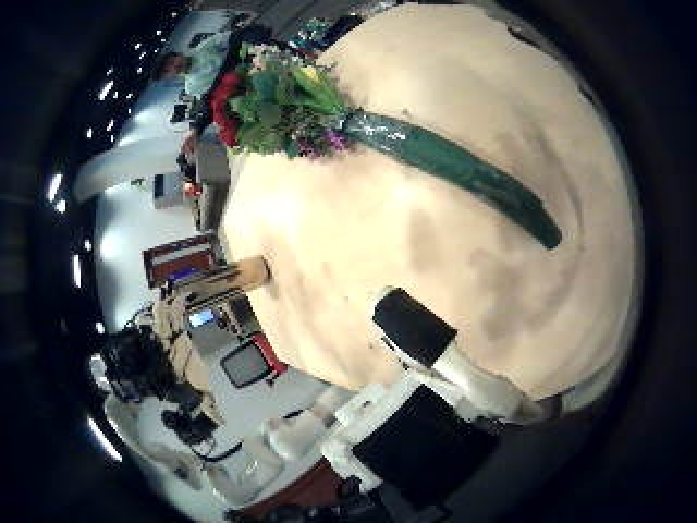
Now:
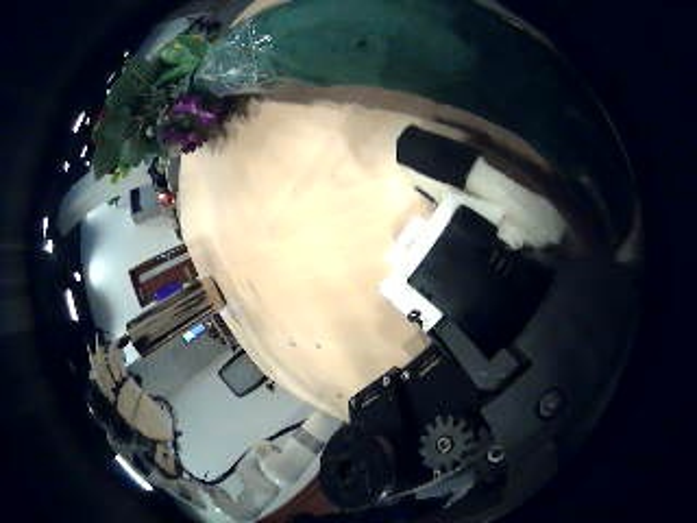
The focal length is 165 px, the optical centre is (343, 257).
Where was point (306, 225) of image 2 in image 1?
[386, 213]
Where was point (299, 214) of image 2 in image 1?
[384, 208]
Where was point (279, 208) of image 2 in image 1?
[372, 203]
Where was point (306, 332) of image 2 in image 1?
[364, 281]
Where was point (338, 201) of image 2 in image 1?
[406, 204]
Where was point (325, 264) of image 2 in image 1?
[393, 232]
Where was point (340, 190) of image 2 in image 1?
[407, 200]
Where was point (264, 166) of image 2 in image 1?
[365, 182]
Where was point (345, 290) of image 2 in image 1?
[401, 245]
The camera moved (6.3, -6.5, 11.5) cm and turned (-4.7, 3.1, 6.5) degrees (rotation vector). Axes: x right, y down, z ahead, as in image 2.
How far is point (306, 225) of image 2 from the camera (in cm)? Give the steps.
Match in image 1: (386, 213)
Lens distortion: small
With the camera's turn undone = (386, 213) rotated by (4.7, -3.1, -6.5) degrees = (372, 195)
Shift in x = 372 - 306 = 66 px
Pixels from centre = 372 - 343 = 29 px
Depth = (focal length · move right - pixels from centre · move ahead) / shift = (165 · 6.3 - 29 · 11.5) / 66 = (1039.5 - 333.5) / 66 = 706 / 66 = 10.7 cm
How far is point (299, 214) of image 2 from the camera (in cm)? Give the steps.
Match in image 1: (384, 208)
Lens distortion: small
With the camera's turn undone = (384, 208) rotated by (4.7, -3.1, -6.5) degrees = (369, 190)
Shift in x = 369 - 299 = 70 px
Pixels from centre = 369 - 343 = 26 px
Depth = (focal length · move right - pixels from centre · move ahead) / shift = (165 · 6.3 - 26 · 11.5) / 70 = (1039.5 - 299) / 70 = 740.5 / 70 = 10.6 cm
